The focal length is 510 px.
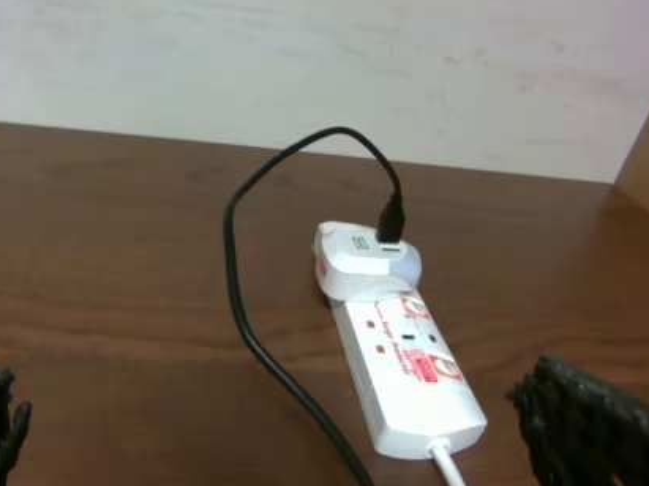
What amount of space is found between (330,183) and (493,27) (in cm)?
25.2

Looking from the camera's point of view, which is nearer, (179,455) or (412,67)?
(179,455)

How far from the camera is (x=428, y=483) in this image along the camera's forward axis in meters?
0.274

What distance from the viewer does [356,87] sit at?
0.594m

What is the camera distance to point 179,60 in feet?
1.772

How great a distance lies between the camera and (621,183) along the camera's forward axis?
2.340 ft

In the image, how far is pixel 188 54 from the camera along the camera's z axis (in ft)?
1.765

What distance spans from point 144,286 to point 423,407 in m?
0.201

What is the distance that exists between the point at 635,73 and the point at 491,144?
0.176 metres

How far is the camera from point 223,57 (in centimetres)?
54.7

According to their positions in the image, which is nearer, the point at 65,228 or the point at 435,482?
the point at 435,482

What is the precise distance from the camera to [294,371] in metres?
0.318

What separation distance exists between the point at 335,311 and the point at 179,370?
11.6cm

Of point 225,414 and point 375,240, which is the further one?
point 375,240

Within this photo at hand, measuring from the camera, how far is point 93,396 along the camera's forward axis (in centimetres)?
26.9

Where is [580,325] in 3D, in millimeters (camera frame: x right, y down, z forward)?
(197, 64, 430)

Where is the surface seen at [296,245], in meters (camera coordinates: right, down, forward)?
(-0.025, 0.002, 0.438)

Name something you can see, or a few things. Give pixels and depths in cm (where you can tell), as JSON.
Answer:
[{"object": "black cable", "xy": [258, 347]}, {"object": "adapter", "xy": [370, 261], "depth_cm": 34.4}, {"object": "socket", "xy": [411, 368], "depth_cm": 30.9}, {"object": "white cord", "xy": [450, 472]}]
